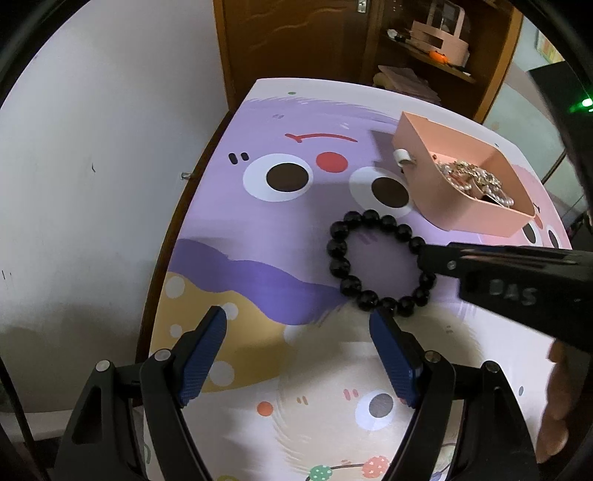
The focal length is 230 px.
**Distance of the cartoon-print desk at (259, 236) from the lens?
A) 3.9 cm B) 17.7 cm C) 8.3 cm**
B)

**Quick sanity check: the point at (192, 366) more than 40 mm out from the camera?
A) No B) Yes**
B)

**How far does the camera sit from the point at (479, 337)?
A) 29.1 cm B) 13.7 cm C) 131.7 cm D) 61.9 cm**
B)

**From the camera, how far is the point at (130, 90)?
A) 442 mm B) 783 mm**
A)

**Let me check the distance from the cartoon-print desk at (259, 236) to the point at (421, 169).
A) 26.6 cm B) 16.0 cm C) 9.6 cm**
B)

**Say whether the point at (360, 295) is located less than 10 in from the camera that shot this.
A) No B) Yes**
B)

